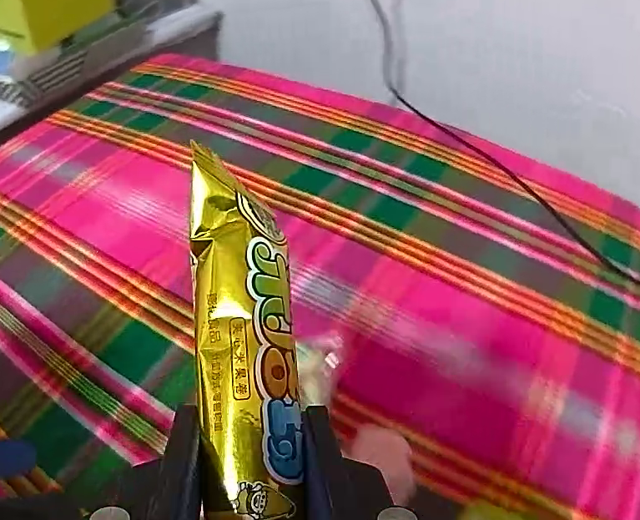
The spot at pixel <120, 164> is further than the spot at pixel <326, 328> by how much? -> roughly 118 mm
From this vantage point, how far off is the white wall at pixel <501, 55>? -> roughly 622 mm
The spot at pixel <90, 473> vs the gold wrapper at pixel <251, 389>: is the first one farther from the camera? Reply YES or NO. -> YES
